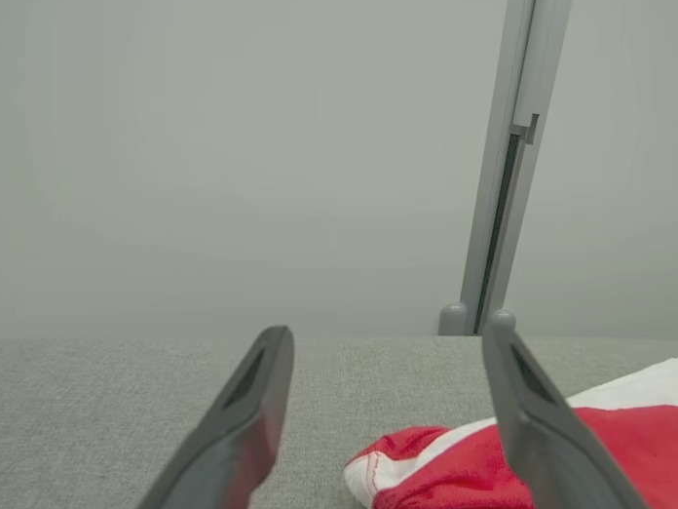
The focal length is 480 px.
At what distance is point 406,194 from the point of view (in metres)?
0.627

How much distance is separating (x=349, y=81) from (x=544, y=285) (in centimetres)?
37.7

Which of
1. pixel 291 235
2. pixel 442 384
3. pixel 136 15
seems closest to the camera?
pixel 442 384

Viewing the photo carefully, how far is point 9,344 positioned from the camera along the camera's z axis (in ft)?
1.212

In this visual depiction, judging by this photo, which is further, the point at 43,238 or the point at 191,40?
the point at 43,238

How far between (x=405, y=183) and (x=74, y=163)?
1.311 feet

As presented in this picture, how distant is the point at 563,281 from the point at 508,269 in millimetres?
84

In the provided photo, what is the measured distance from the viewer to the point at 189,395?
29.1cm

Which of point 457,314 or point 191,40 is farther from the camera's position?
point 457,314

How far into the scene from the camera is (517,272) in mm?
651

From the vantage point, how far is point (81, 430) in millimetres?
262

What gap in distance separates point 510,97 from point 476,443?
0.503 m

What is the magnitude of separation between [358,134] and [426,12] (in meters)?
0.151

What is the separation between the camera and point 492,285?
666 millimetres

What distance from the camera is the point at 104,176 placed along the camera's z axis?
2.059 ft

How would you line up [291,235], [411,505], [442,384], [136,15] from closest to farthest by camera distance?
[411,505] < [442,384] < [136,15] < [291,235]

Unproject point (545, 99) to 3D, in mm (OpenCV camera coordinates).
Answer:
(246, -185, 564)

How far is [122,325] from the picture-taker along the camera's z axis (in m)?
0.707

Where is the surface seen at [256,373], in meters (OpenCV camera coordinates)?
(-0.015, 0.022, 0.089)

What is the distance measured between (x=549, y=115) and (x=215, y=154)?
406 millimetres

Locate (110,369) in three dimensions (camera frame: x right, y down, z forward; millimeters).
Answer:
(-147, 75, 324)

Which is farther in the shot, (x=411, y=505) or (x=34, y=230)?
(x=34, y=230)

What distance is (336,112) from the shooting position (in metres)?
0.592
